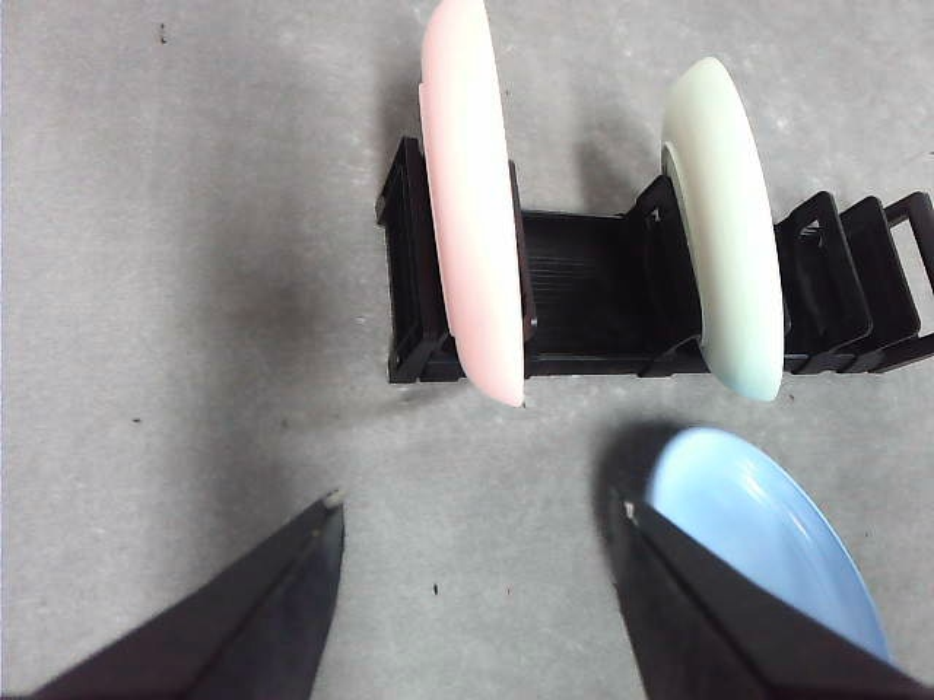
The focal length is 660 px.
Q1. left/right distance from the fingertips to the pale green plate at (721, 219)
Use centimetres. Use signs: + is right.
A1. 11.3

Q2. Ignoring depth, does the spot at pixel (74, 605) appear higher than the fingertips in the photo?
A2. no

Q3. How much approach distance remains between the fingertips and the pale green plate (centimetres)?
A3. 20.9

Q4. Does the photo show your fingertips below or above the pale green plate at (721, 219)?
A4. below

